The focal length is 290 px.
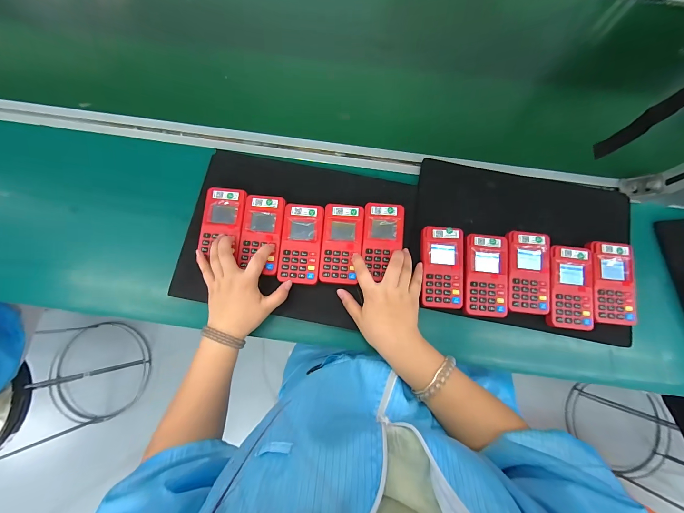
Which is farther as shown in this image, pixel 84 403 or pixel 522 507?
pixel 84 403

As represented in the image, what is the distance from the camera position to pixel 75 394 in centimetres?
108.4

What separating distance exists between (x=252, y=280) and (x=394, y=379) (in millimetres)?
232

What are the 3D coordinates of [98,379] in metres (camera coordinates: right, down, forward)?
(-0.933, 0.469, 1.108)

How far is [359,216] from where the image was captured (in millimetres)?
447

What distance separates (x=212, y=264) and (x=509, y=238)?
440 mm

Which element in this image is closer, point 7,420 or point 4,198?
point 4,198

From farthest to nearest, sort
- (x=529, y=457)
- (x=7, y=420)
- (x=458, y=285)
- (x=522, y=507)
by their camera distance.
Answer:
(x=7, y=420) → (x=458, y=285) → (x=529, y=457) → (x=522, y=507)

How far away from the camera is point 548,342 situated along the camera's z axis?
0.440m

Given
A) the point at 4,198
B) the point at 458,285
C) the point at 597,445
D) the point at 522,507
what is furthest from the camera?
the point at 597,445

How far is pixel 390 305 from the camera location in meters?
0.385

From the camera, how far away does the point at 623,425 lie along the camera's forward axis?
90.6 cm

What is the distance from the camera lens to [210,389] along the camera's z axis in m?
0.381

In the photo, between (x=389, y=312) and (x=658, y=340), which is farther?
(x=658, y=340)

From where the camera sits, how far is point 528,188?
481 mm

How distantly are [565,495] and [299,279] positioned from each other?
35.1 cm

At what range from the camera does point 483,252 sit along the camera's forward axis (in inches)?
17.22

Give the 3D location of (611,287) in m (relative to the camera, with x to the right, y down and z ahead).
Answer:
(0.393, 0.045, 0.422)

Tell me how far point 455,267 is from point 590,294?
19.6cm

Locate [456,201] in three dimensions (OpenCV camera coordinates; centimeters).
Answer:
(18.6, -9.0, 47.1)

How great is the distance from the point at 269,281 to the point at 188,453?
22.8cm

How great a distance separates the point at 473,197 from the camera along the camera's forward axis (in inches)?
18.76

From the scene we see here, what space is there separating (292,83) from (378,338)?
688 mm
